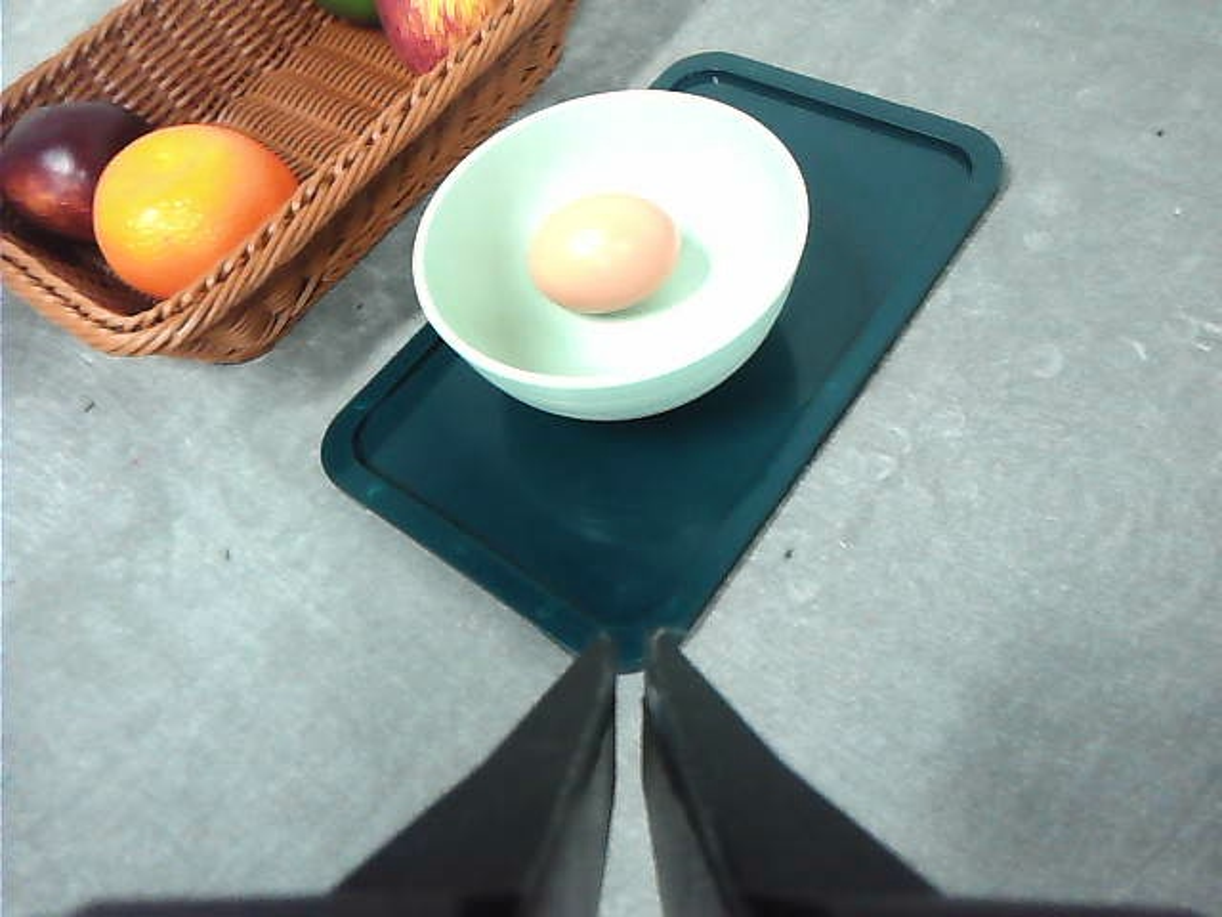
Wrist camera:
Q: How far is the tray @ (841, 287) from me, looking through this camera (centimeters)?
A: 33.6cm
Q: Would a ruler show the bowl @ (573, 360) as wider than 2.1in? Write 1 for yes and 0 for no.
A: 1
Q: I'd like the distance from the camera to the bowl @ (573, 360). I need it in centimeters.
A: 32.5cm
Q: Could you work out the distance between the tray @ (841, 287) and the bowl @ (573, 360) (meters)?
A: 0.108m
